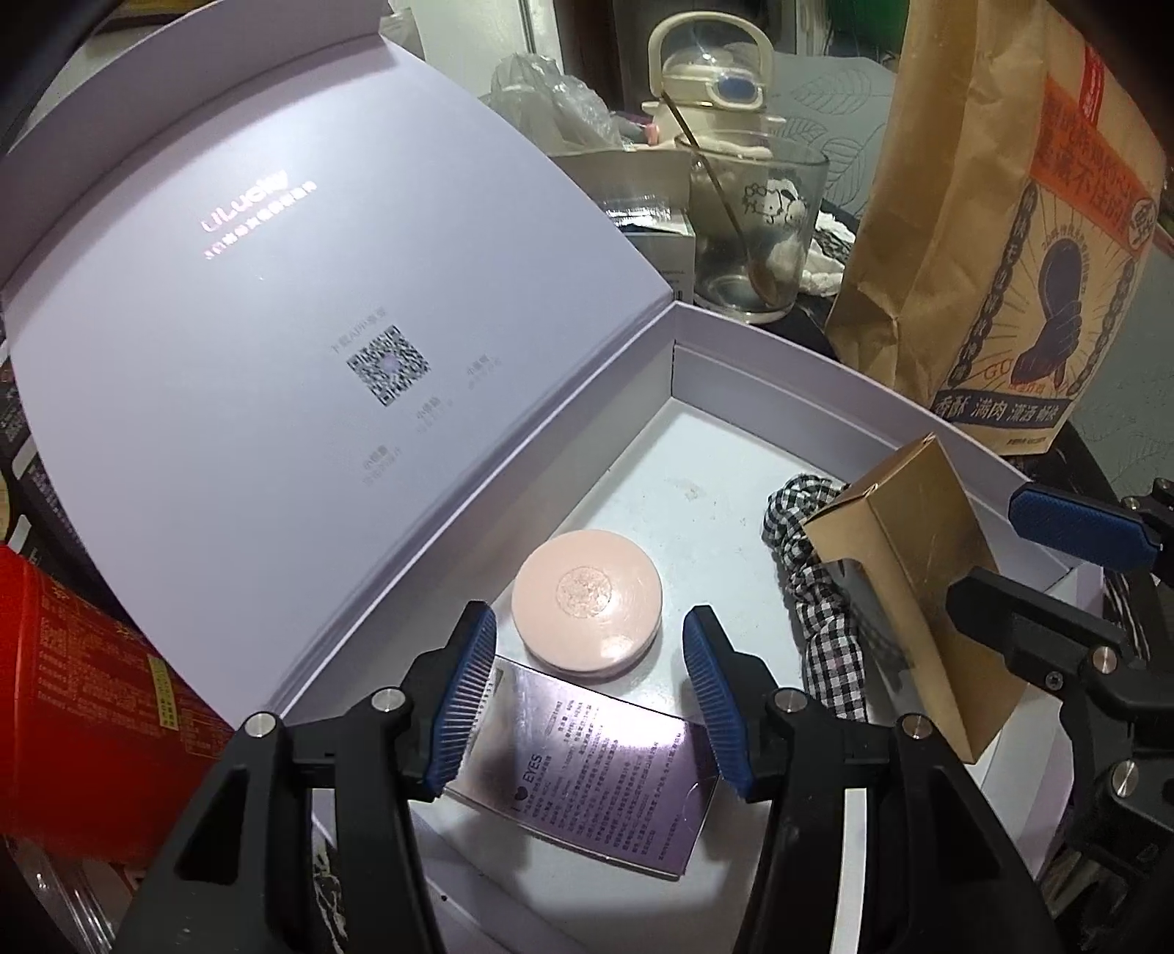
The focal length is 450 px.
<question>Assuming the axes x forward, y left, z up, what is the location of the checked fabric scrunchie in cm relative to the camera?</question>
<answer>(12.4, -8.1, -5.3)</answer>
